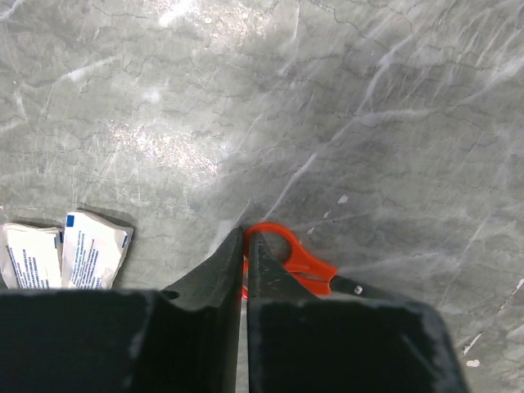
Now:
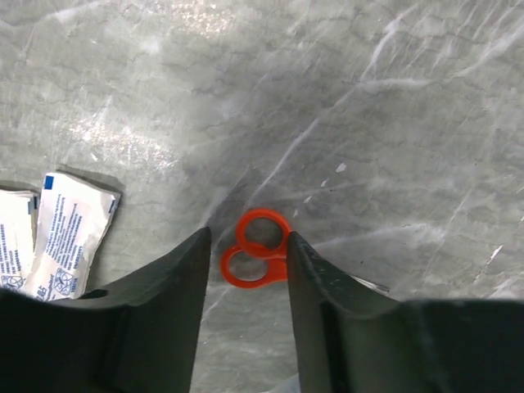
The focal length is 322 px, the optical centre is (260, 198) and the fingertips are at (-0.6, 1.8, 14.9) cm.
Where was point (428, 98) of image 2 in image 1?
[431, 127]
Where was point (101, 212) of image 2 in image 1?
[115, 247]
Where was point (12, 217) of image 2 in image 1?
[42, 251]
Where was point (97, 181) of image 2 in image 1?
[113, 217]
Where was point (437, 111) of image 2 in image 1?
[442, 140]
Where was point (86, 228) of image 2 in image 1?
[102, 262]
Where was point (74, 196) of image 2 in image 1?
[92, 233]
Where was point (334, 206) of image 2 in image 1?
[338, 236]
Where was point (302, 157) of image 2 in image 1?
[302, 190]
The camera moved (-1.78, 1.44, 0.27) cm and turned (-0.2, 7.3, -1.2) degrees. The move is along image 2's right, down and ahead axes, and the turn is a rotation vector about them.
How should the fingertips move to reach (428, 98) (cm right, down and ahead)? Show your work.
In image 1: (431, 127)
Lens distortion: small
Without the rotation = (431, 127) rotated by (0.2, -7.3, 1.2) degrees = (383, 133)
Parallax in x = 383 - 428 = -45 px
Pixels from centre = 383 - 260 = 123 px
Depth = (focal length · move right - pixels from centre · move ahead) / parallax = (322 · (-1.78) - 123 · 0.27) / (-45) = (-573.16 - 33.21) / (-45) = -606.37 / (-45) = 13.5 cm
Right of the camera = (x - centre x) · depth / focal length = (428 - 260) · 13.5 / 322 = 7.0 cm
Down from the camera = (y - centre y) · depth / focal length = (98 - 198) · 13.5 / 322 = -4.2 cm
Offset = (right, down, depth) - fingertips = (7.0, -4.2, 13.5) - (-0.6, 1.8, 14.9) = (7.6, -6.0, -1.4) cm
Between the fingers? no
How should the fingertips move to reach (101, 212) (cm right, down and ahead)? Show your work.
In image 1: (115, 247)
Lens distortion: small
Without the rotation = (115, 247) rotated by (0.2, -7.3, 1.2) degrees = (61, 246)
Parallax in x = 61 - 101 = -40 px
Pixels from centre = 61 - 260 = -199 px
Depth = (focal length · move right - pixels from centre · move ahead) / parallax = (322 · (-1.78) - (-199) · 0.27) / (-40) = (-573.16 - (-53.73)) / (-40) = -519.43 / (-40) = 13.0 cm
Right of the camera = (x - centre x) · depth / focal length = (101 - 260) · 13.0 / 322 = -6.4 cm
Down from the camera = (y - centre y) · depth / focal length = (212 - 198) · 13.0 / 322 = 0.6 cm
Offset = (right, down, depth) - fingertips = (-6.4, 0.6, 13.0) - (-0.6, 1.8, 14.9) = (-5.8, -1.2, -1.9) cm
Between the fingers? no
